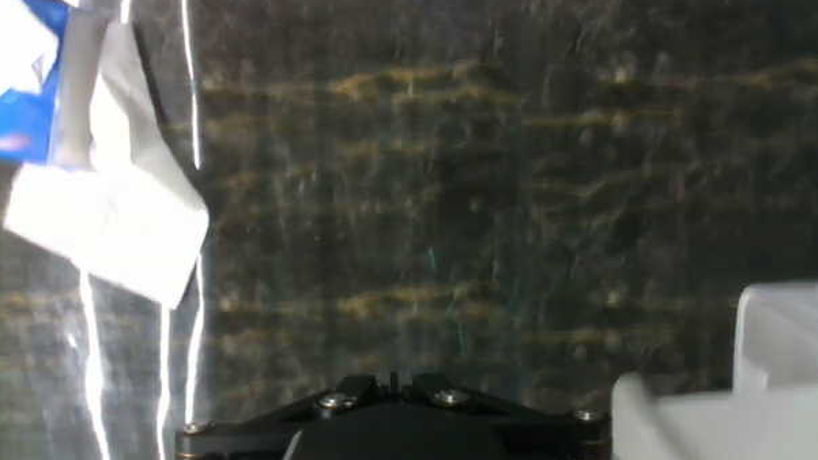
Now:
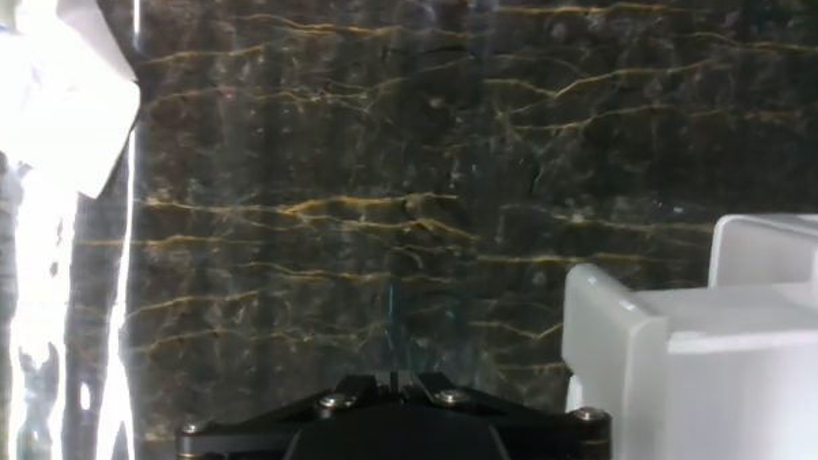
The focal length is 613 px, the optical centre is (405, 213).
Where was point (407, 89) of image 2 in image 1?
[448, 195]
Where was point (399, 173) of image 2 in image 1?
[445, 270]
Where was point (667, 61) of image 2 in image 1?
[689, 159]
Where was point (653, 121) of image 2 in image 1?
[678, 212]
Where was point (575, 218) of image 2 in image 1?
[610, 297]
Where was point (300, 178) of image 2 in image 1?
[355, 280]
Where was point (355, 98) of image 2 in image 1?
[402, 205]
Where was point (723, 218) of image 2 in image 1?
[746, 291]
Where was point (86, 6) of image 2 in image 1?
[154, 144]
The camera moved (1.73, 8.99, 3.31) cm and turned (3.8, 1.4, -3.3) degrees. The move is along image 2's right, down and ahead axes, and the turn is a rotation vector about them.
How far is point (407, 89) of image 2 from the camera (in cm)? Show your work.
In image 1: (448, 195)
Lens distortion: small
Without the rotation = (448, 195) rotated by (-3.8, -1.4, 3.3) degrees = (433, 238)
Parallax in y = 238 − 89 = 149 px
Pixels from centre = 238 − 213 = 25 px
Depth = (focal length × move down − pixels from centre × move ahead) ÷ parallax = (613 × 8.99 − 25 × 3.31) ÷ 149 = (5510.87 − 82.75) ÷ 149 = 5428.12 ÷ 149 = 36.4 cm
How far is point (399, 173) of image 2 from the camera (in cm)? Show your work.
In image 1: (445, 270)
Lens distortion: small
Without the rotation = (445, 270) rotated by (-3.8, -1.4, 3.3) degrees = (426, 313)
Parallax in y = 313 − 173 = 140 px
Pixels from centre = 313 − 213 = 100 px
Depth = (focal length × move down − pixels from centre × move ahead) ÷ parallax = (613 × 8.99 − 100 × 3.31) ÷ 140 = (5510.87 − 331) ÷ 140 = 5179.87 ÷ 140 = 37.0 cm
